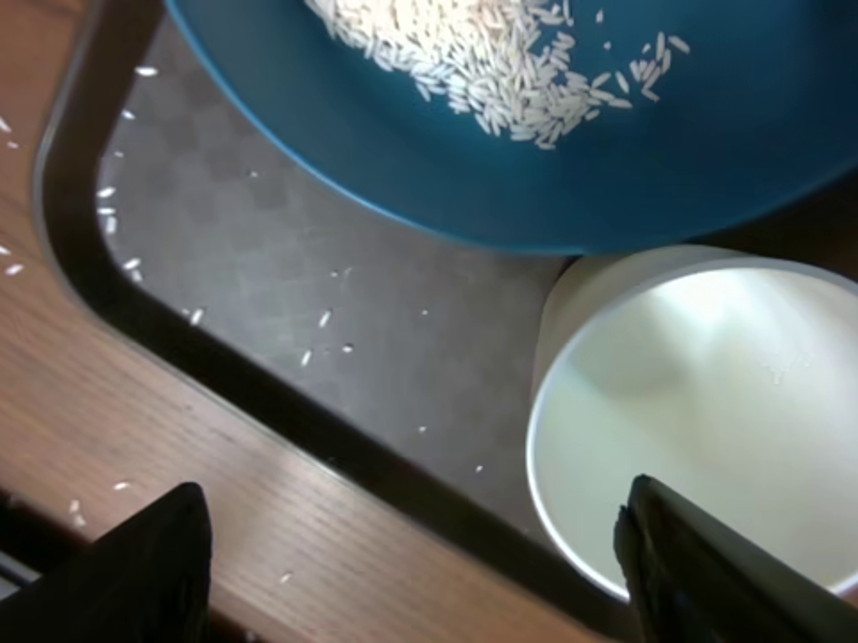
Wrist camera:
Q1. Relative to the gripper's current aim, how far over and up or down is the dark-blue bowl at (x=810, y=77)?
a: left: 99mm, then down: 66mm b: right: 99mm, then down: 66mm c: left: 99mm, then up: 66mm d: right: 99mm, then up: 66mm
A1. d: right: 99mm, then up: 66mm

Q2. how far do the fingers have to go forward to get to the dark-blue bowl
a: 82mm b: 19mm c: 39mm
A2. a: 82mm

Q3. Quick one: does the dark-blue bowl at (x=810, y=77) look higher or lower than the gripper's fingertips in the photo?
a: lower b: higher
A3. b: higher

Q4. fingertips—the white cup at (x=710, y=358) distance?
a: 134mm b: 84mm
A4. a: 134mm

